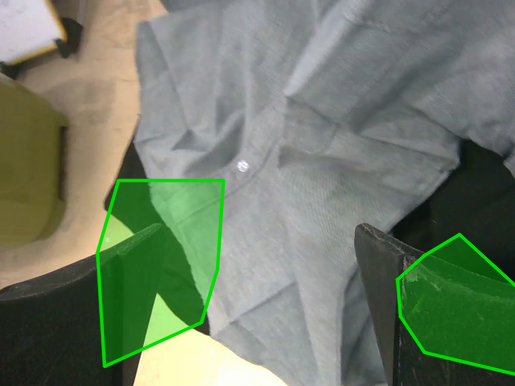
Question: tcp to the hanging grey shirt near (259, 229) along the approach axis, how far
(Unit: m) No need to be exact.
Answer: 0.08 meters

